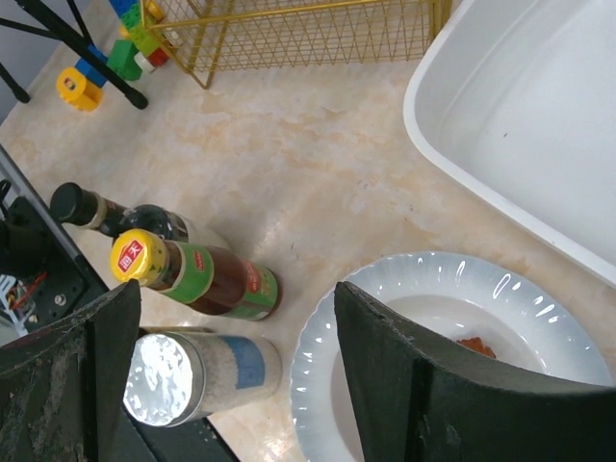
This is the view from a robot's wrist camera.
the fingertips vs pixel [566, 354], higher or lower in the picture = higher
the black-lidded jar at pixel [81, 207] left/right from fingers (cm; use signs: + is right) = -15.4
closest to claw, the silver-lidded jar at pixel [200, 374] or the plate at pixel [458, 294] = silver-lidded jar
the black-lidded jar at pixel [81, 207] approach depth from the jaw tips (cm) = 19.4
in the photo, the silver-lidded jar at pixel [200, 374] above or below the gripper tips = below
